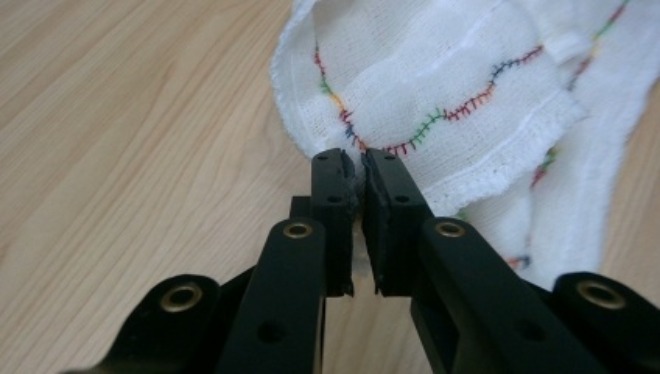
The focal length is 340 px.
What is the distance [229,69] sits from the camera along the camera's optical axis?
0.582 ft

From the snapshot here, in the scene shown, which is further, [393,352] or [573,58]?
[573,58]

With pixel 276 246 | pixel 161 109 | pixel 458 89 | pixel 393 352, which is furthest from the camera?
pixel 161 109

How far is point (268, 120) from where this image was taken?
162mm

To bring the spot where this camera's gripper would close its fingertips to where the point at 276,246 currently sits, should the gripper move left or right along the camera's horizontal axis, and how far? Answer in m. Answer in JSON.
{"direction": "left", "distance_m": 0.021}

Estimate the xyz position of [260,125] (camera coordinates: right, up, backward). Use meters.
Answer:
(-0.033, 0.029, -0.161)

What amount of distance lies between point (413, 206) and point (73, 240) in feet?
0.478

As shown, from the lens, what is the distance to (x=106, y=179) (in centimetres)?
15.6

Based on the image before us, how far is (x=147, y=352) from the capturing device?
4.9cm

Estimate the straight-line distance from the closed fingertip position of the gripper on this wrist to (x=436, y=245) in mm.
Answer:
44

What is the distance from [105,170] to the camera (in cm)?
15.8

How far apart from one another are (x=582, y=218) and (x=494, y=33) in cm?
8.4

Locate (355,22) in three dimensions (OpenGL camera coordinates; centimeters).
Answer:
(1.0, 6.5, -13.4)

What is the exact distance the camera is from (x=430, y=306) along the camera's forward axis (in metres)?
0.078

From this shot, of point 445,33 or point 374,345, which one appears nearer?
point 374,345

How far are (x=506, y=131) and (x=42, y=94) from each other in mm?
232

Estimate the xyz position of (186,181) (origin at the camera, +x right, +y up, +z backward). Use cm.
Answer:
(-6.5, 0.3, -15.1)

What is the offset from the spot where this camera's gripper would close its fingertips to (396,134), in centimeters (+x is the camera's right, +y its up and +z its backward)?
(1.6, 2.2, -2.0)

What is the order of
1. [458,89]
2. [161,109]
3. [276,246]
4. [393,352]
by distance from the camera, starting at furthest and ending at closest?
[161,109], [458,89], [393,352], [276,246]

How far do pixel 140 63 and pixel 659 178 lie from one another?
0.250 m

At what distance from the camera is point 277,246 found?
71 mm

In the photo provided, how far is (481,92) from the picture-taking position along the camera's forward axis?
0.453 ft

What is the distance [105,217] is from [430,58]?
6.18 inches

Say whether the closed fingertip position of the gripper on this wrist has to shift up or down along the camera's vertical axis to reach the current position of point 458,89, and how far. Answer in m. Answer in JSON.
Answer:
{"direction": "up", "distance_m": 0.042}

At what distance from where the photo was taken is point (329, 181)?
95 mm

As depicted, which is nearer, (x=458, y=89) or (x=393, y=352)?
(x=393, y=352)

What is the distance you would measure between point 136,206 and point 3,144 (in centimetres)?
8.7
